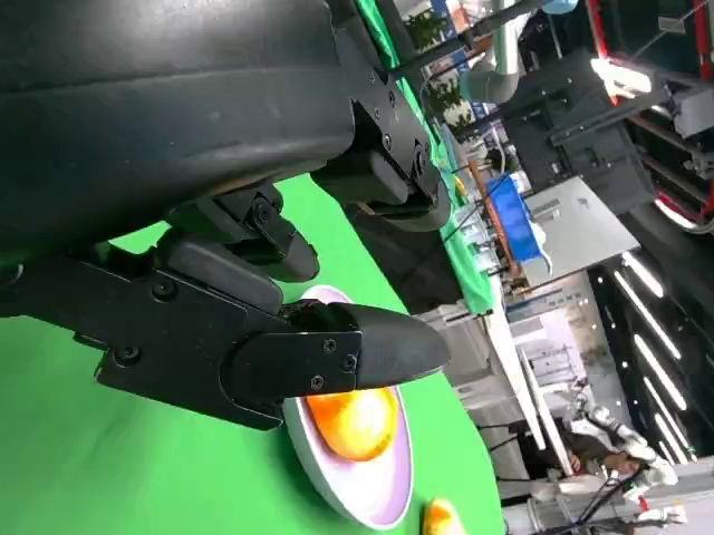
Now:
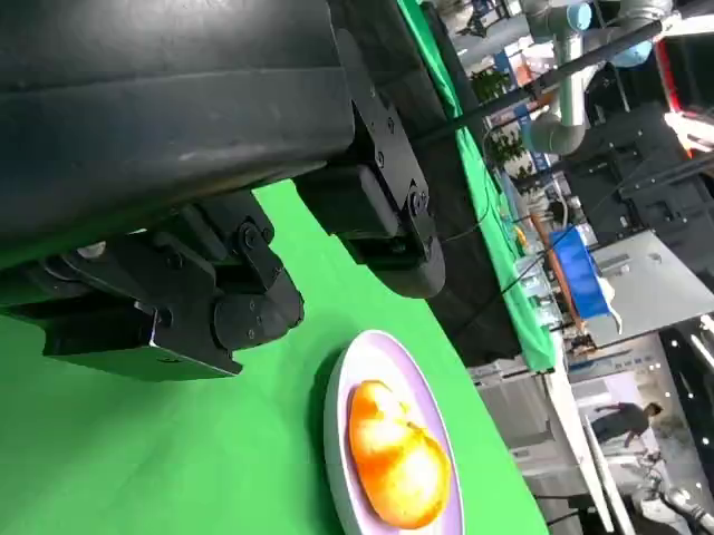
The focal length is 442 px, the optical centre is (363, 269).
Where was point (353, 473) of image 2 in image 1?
[308, 417]
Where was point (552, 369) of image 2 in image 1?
[491, 311]
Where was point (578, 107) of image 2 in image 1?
[512, 55]
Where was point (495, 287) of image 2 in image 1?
[437, 236]
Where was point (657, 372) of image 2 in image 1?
[585, 307]
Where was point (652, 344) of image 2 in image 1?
[580, 282]
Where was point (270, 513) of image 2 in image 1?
[235, 459]
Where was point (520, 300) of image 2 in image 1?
[460, 248]
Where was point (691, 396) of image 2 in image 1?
[613, 326]
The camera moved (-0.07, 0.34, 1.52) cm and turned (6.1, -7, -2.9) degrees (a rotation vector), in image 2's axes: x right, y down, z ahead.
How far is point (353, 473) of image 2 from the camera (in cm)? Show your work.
In image 1: (308, 417)
Lens distortion: small
With the camera's turn undone = (308, 417) rotated by (-6.1, 7, 2.9) degrees = (352, 468)
Parallax in y = 468 - 473 = -5 px, too small to triangulate
Estimated depth ≈ 28.8 cm
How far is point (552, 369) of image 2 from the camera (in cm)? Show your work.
In image 1: (491, 311)
Lens distortion: small
With the camera's turn undone = (491, 311) rotated by (-6.1, 7, 2.9) degrees = (551, 370)
Parallax in x = 551 - 552 = -1 px, too small to triangulate
Estimated depth ≈ 112.9 cm
